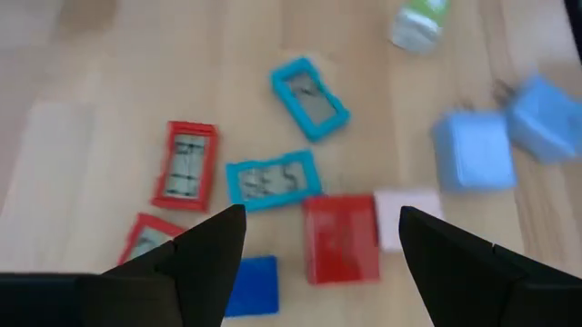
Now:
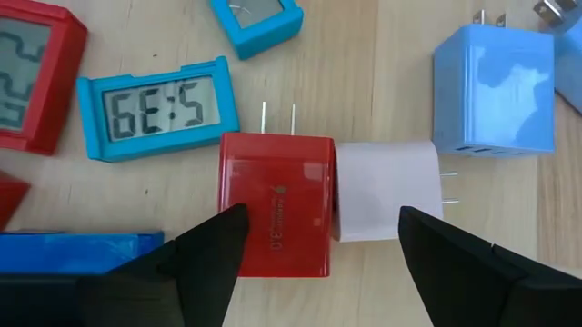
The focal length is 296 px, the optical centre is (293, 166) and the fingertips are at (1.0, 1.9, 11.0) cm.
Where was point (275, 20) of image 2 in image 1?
[333, 120]
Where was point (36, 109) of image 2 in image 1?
[203, 185]
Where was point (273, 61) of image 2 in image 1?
[331, 142]
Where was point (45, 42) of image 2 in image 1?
[203, 145]
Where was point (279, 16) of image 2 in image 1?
[335, 117]
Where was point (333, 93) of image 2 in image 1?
[370, 158]
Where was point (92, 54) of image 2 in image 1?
[223, 146]
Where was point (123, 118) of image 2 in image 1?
[249, 186]
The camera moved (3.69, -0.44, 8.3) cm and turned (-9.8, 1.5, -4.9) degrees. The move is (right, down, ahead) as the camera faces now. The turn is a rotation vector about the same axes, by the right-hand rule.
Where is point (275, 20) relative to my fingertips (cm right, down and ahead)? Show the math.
In image 1: (333, 120)
Lens distortion: small
Corrected for the turn = (333, 120) rotated by (9.8, -1.5, 4.9) degrees = (333, 70)
Parallax in x = 333 - 275 = 58 px
Pixels from centre = 333 - 293 = 40 px
Depth = (focal length * move right - pixels from centre * move ahead) / parallax = (296 * 3.69 - 40 * 8.3) / 58 = (1092.24 - 332) / 58 = 760.24 / 58 = 13.1 cm
Right of the camera = (x - centre x) * depth / focal length = (275 - 293) * 13.1 / 296 = -0.8 cm
Down from the camera = (y - centre y) * depth / focal length = (20 - 166) * 13.1 / 296 = -6.5 cm
From the fingertips = (right, down, depth) - fingertips = (-0.8, -6.5, 13.1) - (1.0, 1.9, 11.0) = (-1.8, -8.4, 2.1) cm
Would the fingertips close on that exact spot? no
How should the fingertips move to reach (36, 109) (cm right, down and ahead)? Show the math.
In image 1: (203, 185)
Lens distortion: small
Corrected for the turn = (203, 185) rotated by (9.8, -1.5, 4.9) degrees = (195, 126)
Parallax in x = 195 - 36 = 159 px
Pixels from centre = 195 - 293 = -98 px
Depth = (focal length * move right - pixels from centre * move ahead) / parallax = (296 * 3.69 - (-98) * 8.3) / 159 = (1092.24 - (-813.4)) / 159 = 1905.64 / 159 = 12.0 cm
Right of the camera ≈ -10.6 cm
Down from the camera ≈ -2.3 cm
From the fingertips = (right, down, depth) - fingertips = (-10.6, -2.3, 12.0) - (1.0, 1.9, 11.0) = (-11.6, -4.2, 1.0) cm
Would the fingertips close on that exact spot? no
